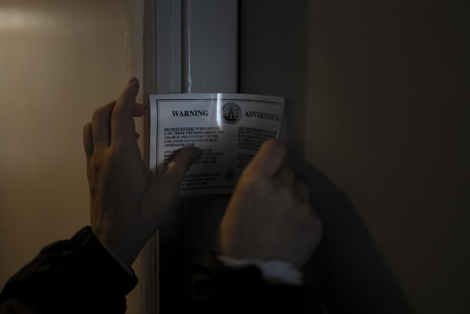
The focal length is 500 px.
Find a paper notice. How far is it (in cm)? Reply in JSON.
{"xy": [212, 135], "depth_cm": 52.9}
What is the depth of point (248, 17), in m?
0.54
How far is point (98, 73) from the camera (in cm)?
63.0
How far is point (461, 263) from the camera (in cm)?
37.0
